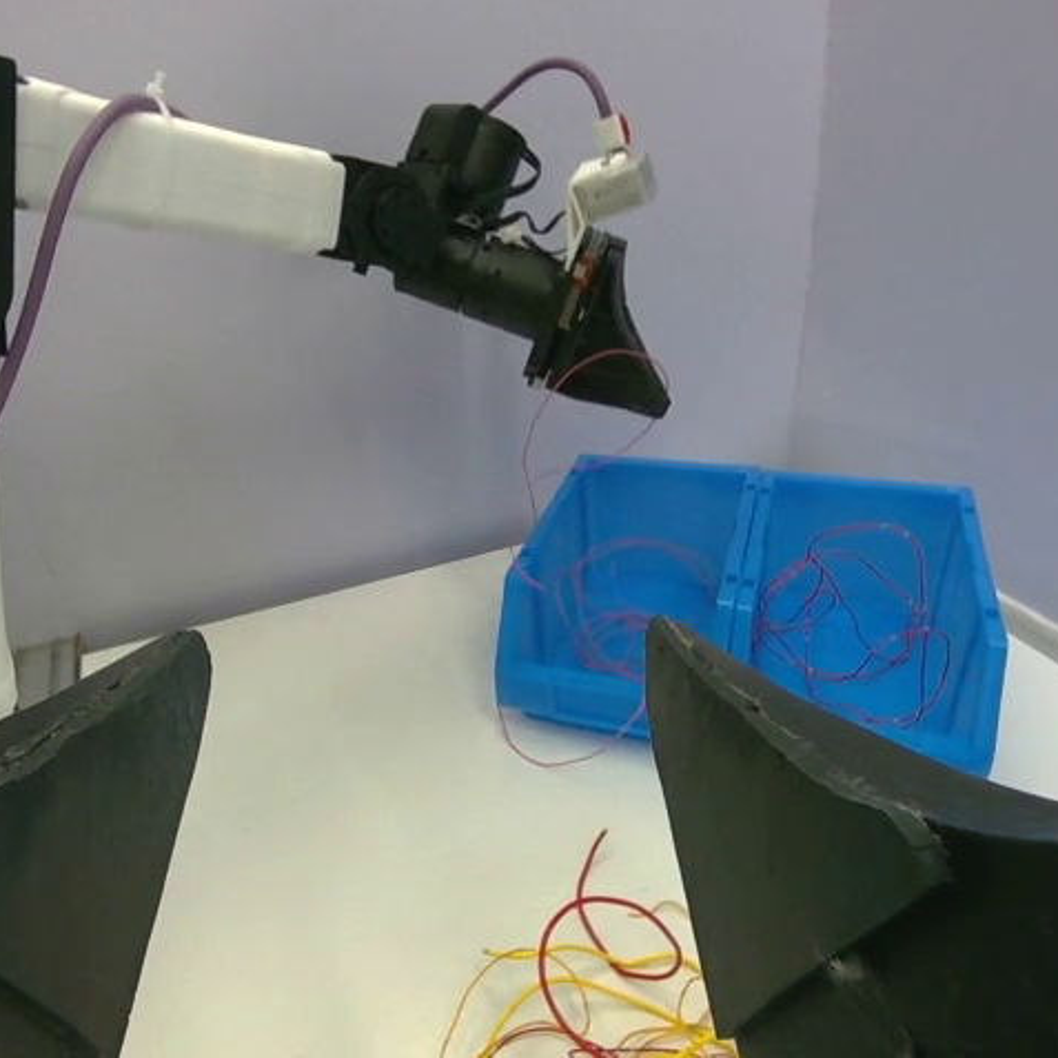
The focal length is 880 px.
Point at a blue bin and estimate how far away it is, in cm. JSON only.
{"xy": [664, 526], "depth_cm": 75.3}
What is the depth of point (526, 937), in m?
0.479
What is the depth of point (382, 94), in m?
0.655
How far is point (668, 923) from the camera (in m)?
0.479
